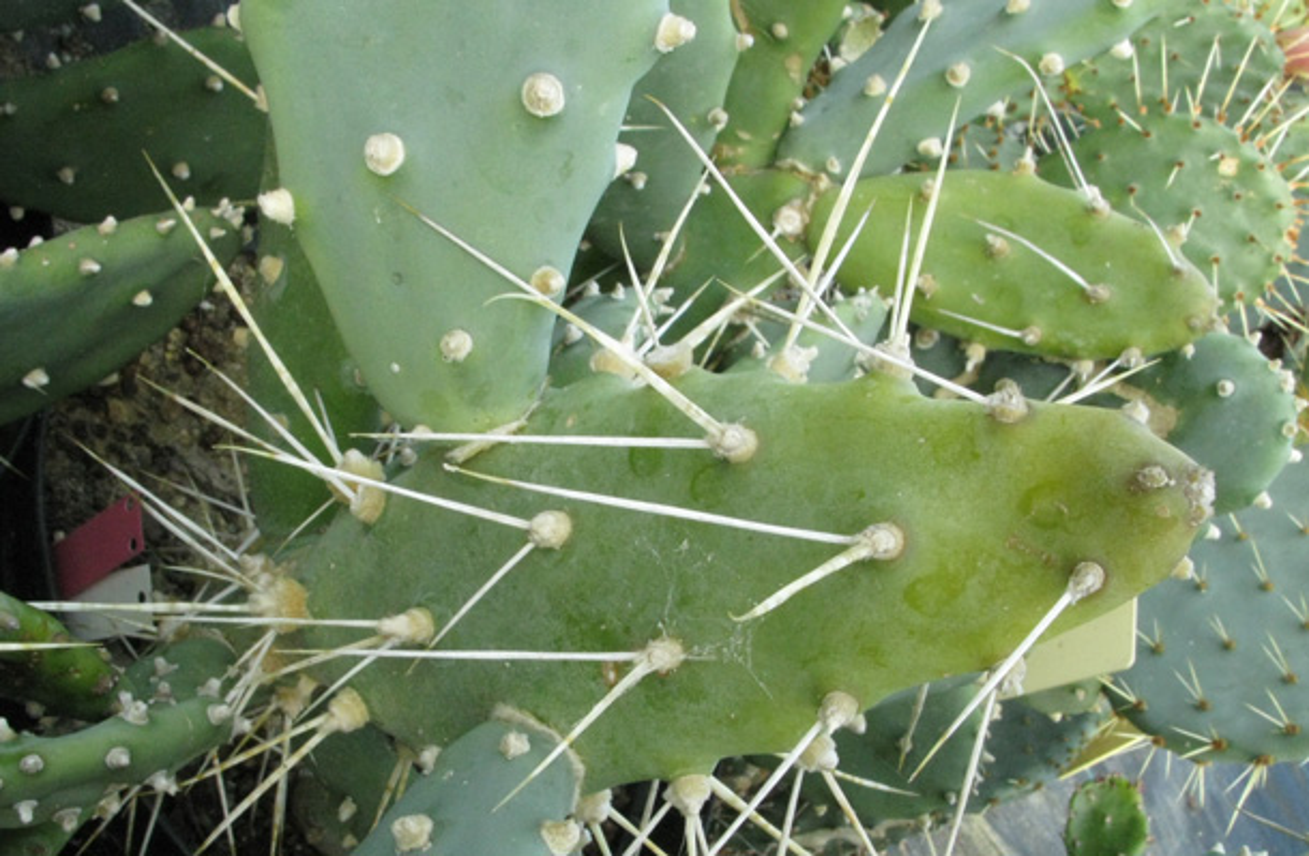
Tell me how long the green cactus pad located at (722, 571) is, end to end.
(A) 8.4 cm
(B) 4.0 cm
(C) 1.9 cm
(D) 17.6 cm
(D)
